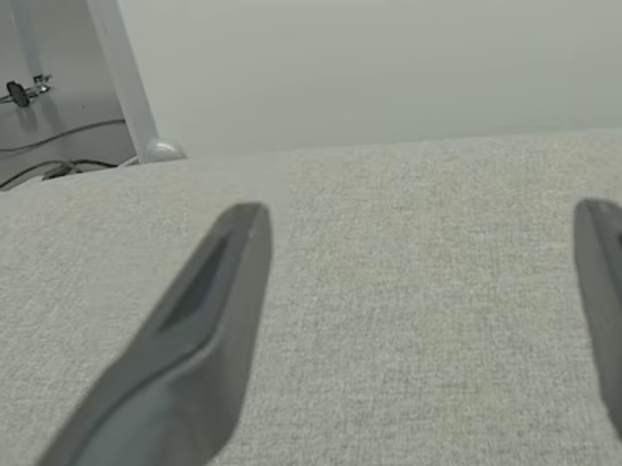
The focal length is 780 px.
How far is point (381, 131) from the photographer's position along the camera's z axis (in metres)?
0.703

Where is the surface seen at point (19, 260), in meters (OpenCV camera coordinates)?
(-0.149, 0.013, 0.414)

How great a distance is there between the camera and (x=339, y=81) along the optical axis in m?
0.683

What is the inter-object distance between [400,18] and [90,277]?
37.0 centimetres

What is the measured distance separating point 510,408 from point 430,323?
0.052 m

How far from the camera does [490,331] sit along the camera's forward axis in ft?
0.945

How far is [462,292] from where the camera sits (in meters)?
0.311

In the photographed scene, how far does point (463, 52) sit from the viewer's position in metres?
0.637

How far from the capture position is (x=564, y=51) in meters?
0.614

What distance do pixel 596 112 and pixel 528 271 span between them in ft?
1.251

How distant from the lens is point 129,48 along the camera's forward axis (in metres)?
0.718

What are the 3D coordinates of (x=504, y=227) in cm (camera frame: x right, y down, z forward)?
(8.8, -0.3, 34.2)

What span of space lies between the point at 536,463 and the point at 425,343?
66mm

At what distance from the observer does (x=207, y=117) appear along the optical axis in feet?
2.440

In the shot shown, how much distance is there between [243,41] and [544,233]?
1.391ft

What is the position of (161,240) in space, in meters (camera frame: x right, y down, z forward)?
(-0.073, 0.003, 0.394)

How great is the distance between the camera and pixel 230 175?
44.9 cm

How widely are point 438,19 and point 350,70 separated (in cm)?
9.2
